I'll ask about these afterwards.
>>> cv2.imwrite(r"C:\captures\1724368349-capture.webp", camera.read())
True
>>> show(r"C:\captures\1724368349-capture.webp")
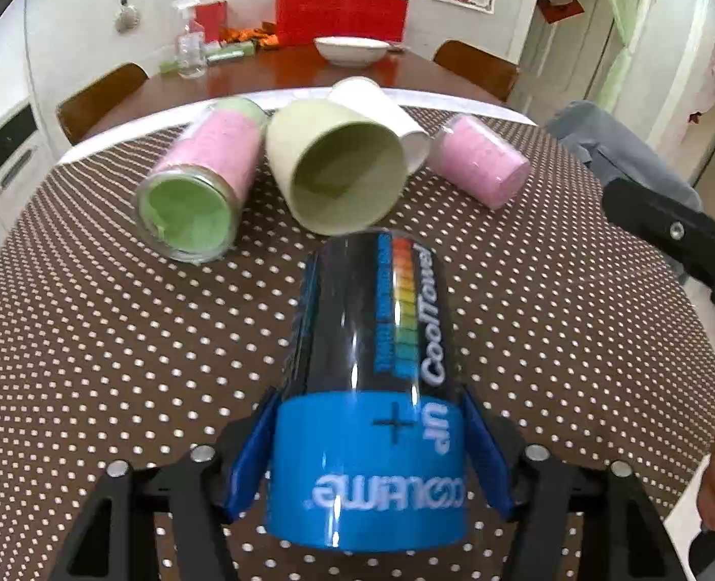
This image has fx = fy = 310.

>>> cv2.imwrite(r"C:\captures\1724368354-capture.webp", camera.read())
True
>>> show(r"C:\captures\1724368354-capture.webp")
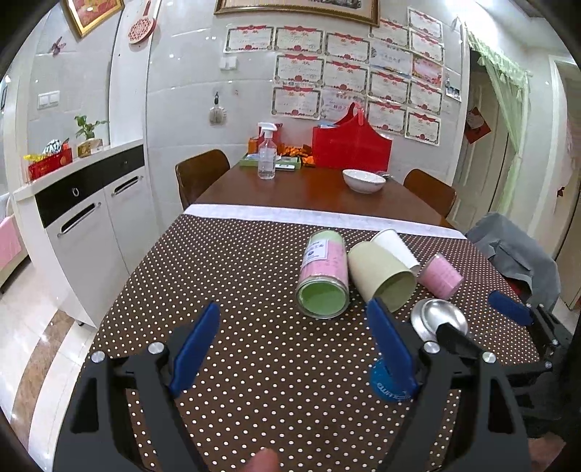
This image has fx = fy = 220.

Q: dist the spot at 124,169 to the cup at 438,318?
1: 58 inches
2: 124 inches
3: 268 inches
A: 1
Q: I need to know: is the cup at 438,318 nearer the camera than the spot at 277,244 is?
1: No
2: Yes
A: 2
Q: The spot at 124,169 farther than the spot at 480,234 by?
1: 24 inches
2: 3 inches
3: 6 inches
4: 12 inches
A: 4
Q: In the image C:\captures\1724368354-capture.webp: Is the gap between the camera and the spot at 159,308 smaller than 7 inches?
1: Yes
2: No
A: 2
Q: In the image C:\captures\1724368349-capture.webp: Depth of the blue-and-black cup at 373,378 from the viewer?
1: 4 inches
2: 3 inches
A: 2
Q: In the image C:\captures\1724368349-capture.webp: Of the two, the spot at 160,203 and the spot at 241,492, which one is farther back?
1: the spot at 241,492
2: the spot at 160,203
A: 2
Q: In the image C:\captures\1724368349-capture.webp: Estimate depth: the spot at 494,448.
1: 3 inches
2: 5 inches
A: 1
